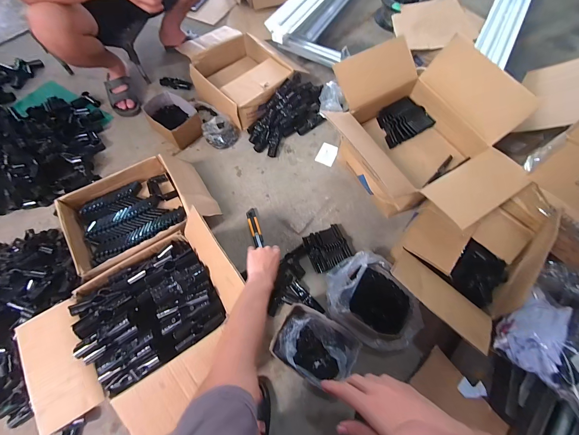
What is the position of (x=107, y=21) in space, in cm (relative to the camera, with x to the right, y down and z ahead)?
(-65.8, -70.8, 97.9)

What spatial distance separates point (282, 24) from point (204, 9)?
65.1 cm

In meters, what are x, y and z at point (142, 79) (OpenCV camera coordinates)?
(-0.633, -0.594, 1.165)

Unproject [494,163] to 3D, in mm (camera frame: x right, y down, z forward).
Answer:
(544, -142, 719)

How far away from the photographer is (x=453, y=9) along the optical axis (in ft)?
3.692

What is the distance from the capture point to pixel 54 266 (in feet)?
2.653

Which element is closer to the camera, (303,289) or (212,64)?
(303,289)

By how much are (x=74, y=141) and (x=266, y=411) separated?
44.42 inches

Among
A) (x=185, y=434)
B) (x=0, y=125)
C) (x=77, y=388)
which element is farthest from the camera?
(x=0, y=125)

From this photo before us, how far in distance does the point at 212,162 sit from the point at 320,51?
611 mm

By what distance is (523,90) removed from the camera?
26.70 inches

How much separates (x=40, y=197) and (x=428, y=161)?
1.298 metres

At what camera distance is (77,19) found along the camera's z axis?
0.805m

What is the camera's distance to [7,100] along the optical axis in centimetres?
113.2

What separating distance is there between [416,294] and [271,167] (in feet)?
2.133

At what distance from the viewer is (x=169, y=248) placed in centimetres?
72.2

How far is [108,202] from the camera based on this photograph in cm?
88.4

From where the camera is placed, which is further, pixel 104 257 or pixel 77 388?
pixel 104 257

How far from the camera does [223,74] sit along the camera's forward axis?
117.8 centimetres

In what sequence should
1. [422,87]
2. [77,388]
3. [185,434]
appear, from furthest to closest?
[422,87] > [77,388] > [185,434]

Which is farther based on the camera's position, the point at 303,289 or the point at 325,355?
the point at 303,289

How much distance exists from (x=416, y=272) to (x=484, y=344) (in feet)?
0.653

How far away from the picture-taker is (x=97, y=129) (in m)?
1.078
